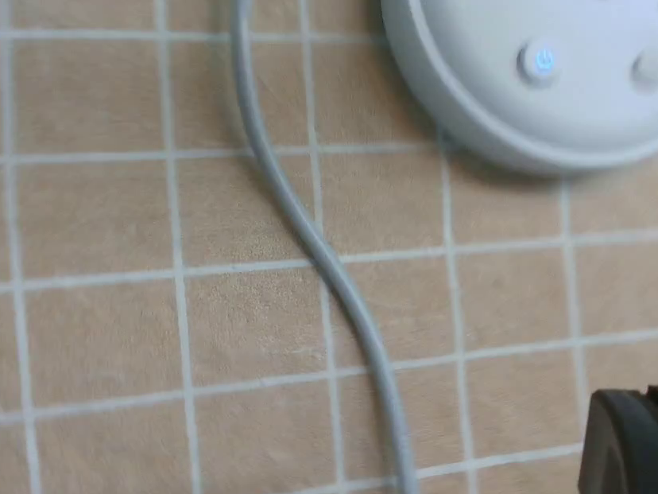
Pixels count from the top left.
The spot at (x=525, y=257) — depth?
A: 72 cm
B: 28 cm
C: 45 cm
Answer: B: 28 cm
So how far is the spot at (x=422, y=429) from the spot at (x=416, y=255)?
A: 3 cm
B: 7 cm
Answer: B: 7 cm
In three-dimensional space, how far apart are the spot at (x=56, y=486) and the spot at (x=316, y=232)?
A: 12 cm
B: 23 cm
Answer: A: 12 cm
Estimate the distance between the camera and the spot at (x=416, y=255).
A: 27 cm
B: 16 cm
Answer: A: 27 cm
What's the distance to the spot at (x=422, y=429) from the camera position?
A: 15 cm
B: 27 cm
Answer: B: 27 cm
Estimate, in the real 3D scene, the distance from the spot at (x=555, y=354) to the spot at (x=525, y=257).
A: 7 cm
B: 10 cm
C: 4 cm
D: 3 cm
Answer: C: 4 cm
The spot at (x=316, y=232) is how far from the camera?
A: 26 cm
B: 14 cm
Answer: A: 26 cm
